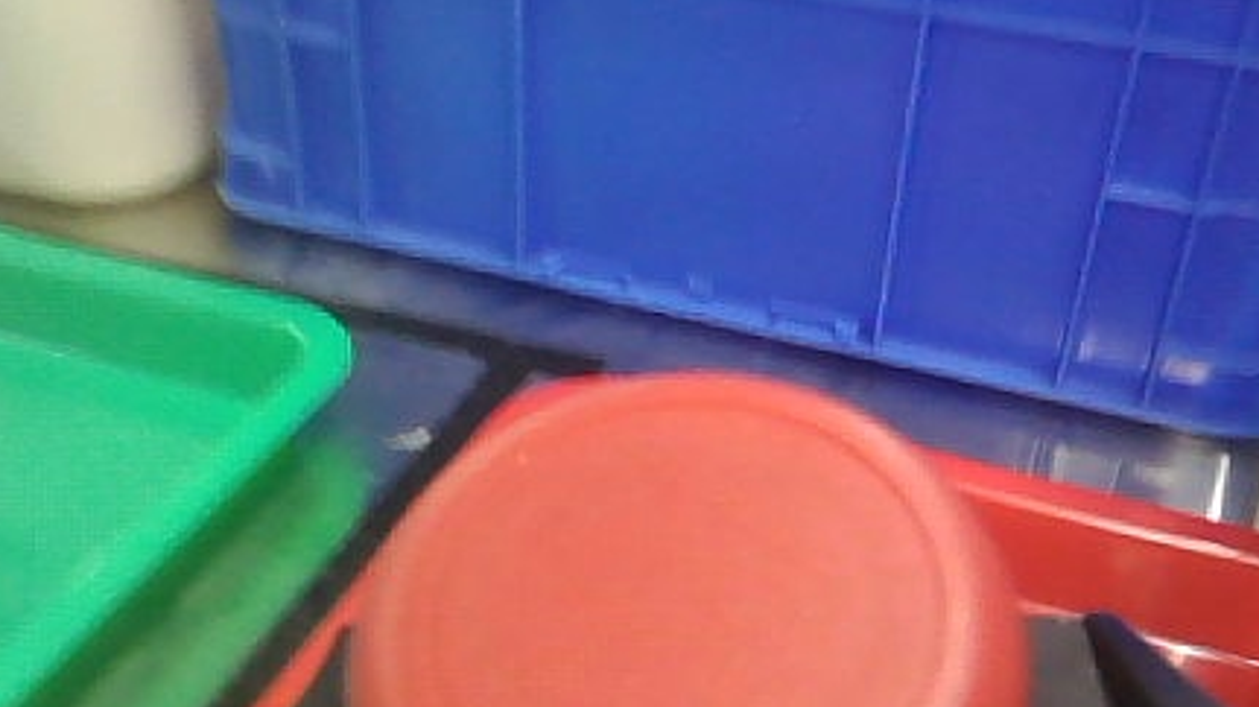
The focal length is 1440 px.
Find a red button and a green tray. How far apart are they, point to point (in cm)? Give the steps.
Red button: at (687, 682), depth ≈ 8.1 cm
Green tray: at (27, 416), depth ≈ 46.3 cm
Gap in the image plane ≈ 22.2 cm
Depth gap = 46.3 − 8.1 = 38.2 cm
Distance = √(gap in the image plane² + depth gap²) = √(22.2² + 38.2²) = 44.2 cm
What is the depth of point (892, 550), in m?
0.089
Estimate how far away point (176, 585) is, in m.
0.394
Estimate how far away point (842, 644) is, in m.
0.084
